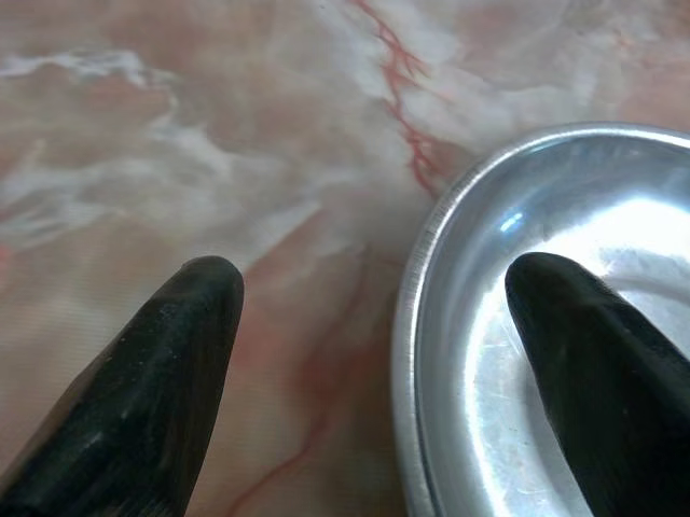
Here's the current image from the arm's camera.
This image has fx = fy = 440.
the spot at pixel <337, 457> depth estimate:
0.11 m
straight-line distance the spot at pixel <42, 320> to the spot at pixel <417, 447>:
0.11 m
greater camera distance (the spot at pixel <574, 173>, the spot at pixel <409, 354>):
the spot at pixel <574, 173>
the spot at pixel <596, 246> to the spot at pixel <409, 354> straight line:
0.09 m
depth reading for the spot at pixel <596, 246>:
0.15 m
